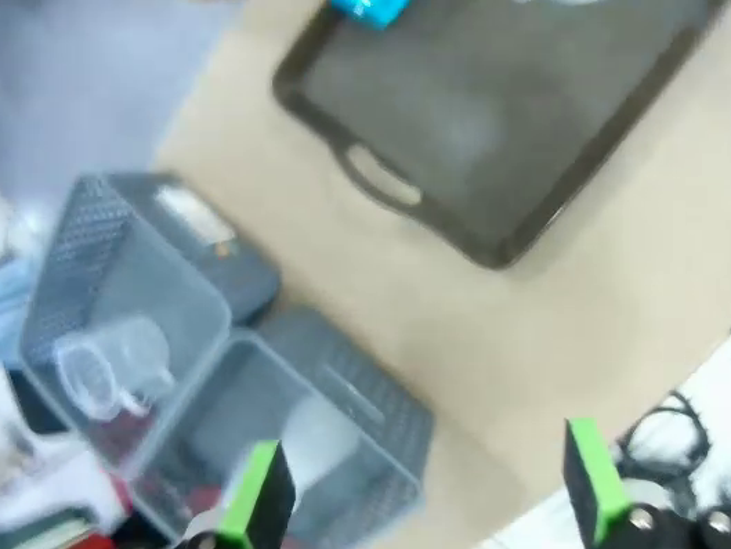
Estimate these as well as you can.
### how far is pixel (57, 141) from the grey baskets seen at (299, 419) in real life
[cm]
181.1 centimeters

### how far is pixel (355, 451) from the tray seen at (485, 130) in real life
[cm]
37.2 centimeters

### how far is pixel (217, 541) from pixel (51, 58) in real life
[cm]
223.2 centimeters

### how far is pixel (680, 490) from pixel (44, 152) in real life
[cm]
231.1 centimeters

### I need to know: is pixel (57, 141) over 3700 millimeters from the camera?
no

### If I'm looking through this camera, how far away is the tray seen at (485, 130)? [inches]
17.0 inches

